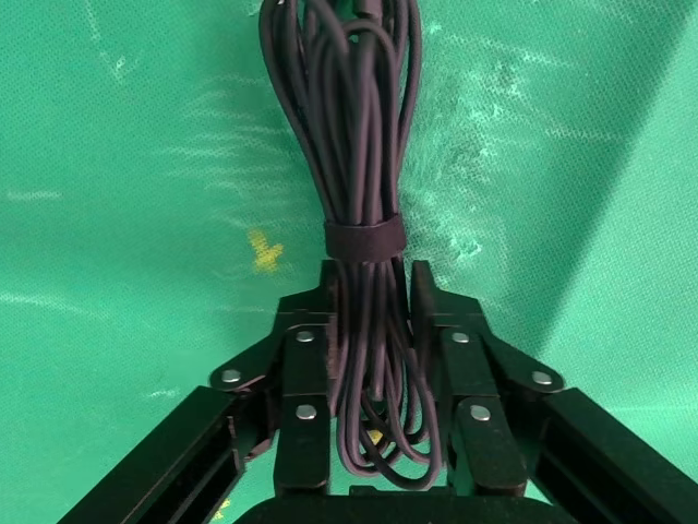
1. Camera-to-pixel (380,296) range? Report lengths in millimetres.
142
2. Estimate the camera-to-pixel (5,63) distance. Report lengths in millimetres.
139
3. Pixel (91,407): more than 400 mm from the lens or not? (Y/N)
N.
